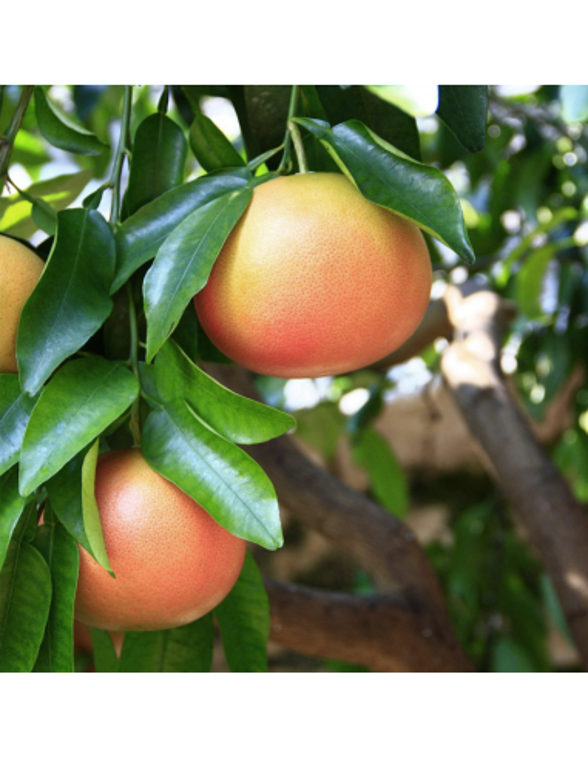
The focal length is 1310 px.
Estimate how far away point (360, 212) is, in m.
0.658
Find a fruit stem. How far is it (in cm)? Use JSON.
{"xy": [135, 364], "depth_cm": 68.7}
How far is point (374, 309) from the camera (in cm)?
65.9
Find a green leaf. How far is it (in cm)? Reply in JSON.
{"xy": [67, 296], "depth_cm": 66.8}
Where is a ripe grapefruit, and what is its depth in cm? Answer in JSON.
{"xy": [315, 281], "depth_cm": 64.9}
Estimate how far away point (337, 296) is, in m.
0.653
